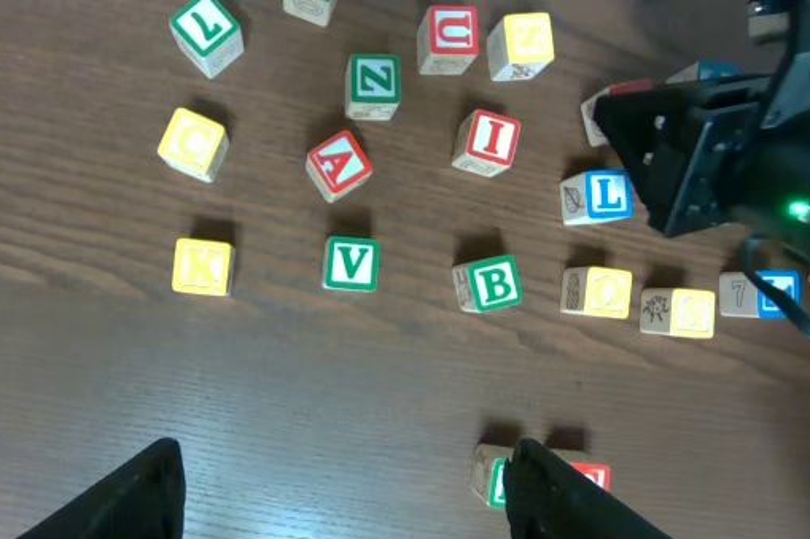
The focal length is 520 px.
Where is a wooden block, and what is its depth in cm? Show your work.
Location: (194, 142)
Endpoints: (183, 171), (206, 118)
Span in pixels = sqrt((206 - 183)**2 + (171 - 118)**2) = 58 px
Actual span ~ 3.3 cm
Depth = focal length * actual span / span in pixels = 520 * 3.3 / 58 = 29.6 cm
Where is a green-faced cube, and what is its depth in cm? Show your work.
Location: (371, 78)
Endpoints: (373, 54), (373, 120)
Span in pixels = 120 - 54 = 66 px
Actual span ~ 3.8 cm
Depth = focal length * actual span / span in pixels = 520 * 3.8 / 66 = 29.9 cm
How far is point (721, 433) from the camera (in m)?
0.360
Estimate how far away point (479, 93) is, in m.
0.344
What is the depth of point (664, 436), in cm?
35.5
